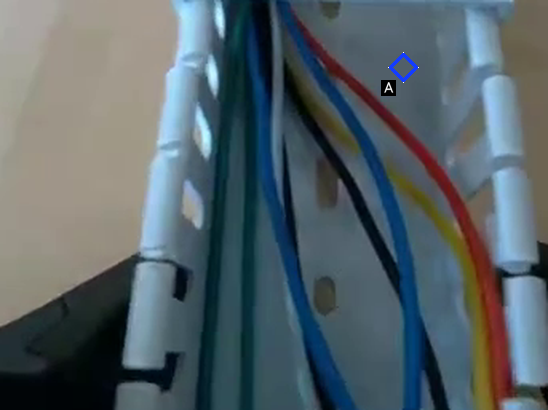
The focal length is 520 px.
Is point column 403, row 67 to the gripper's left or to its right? right
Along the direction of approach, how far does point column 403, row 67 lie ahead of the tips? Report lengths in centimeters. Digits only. 3.5
